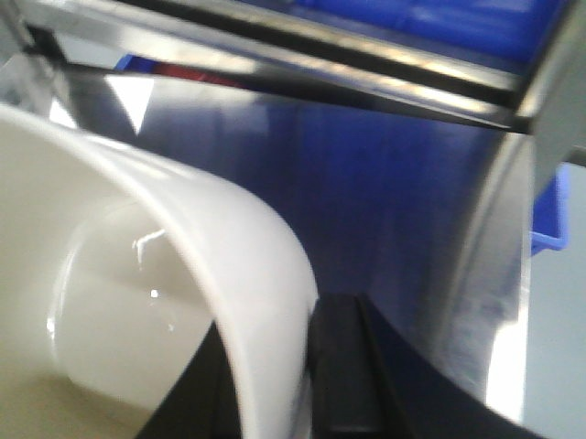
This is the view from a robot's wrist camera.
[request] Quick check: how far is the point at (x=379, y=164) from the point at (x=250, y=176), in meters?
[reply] Somewhere around 0.120 meters.
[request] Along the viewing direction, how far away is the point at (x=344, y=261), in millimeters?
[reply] Looks like 370 millimeters.
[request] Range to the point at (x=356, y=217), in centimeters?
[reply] Somewhere near 39.2 centimeters.
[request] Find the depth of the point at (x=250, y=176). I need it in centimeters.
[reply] Approximately 42.5 centimeters.
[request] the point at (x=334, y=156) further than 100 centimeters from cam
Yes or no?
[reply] no
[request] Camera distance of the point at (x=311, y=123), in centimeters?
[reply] Roughly 45.1 centimeters from the viewpoint.
